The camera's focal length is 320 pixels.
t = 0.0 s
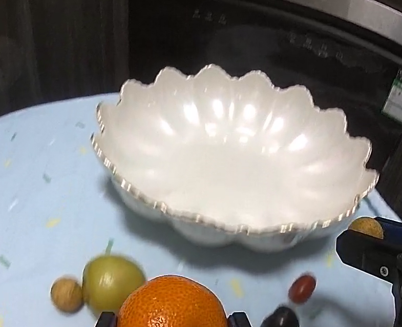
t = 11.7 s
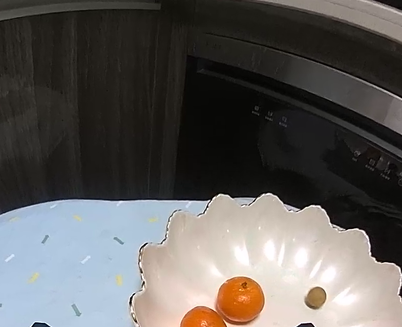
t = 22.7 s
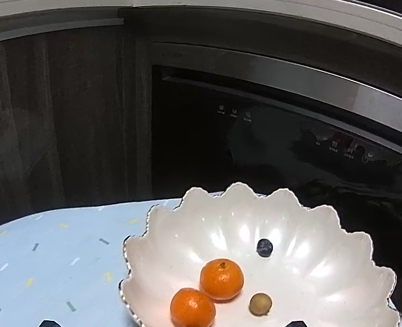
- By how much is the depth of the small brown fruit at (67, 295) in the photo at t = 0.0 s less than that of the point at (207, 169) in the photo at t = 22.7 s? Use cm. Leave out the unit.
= 46.3
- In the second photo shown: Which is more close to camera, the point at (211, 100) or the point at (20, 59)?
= point at (20, 59)
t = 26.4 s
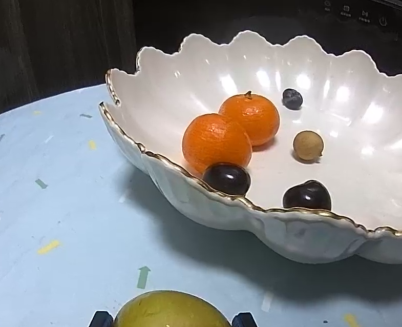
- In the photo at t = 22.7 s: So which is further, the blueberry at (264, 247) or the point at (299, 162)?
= point at (299, 162)
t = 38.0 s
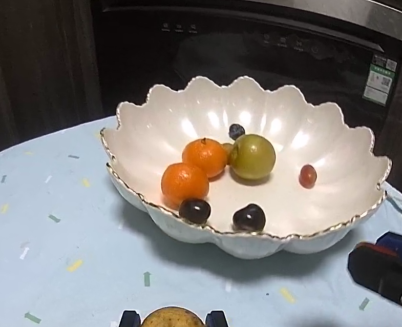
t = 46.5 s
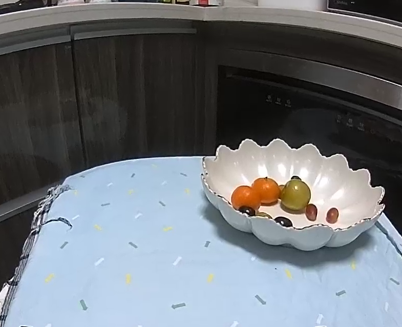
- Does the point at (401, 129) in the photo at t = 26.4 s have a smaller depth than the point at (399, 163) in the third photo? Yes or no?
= Yes.
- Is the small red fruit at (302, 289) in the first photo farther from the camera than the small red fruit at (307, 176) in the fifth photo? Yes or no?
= No.
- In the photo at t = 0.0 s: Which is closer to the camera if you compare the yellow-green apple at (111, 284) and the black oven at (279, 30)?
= yellow-green apple
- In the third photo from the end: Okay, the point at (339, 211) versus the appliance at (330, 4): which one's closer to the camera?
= point at (339, 211)
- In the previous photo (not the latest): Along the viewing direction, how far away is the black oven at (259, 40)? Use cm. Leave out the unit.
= 51.5
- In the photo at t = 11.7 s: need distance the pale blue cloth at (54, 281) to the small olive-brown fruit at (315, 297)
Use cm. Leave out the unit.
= 28.7
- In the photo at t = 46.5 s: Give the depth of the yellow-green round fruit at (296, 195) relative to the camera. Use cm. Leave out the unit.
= 45.5
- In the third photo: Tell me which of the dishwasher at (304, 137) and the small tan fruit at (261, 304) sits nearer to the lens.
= small tan fruit
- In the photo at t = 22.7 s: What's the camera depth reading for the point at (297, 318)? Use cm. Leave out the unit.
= 29.1
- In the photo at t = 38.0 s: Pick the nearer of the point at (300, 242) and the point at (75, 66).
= point at (300, 242)
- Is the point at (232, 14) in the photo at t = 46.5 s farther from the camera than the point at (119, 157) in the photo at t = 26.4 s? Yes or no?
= Yes.
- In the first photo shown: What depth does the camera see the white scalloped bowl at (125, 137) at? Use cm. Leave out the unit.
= 32.7
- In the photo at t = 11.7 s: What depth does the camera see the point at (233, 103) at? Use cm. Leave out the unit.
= 57.1
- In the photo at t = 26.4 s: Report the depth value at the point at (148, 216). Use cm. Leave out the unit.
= 18.9
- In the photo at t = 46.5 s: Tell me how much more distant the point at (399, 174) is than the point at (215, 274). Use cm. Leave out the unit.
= 22.3
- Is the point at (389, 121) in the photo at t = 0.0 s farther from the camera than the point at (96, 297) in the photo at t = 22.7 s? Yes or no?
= Yes.
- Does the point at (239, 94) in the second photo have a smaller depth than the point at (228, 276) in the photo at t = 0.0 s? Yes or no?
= No.
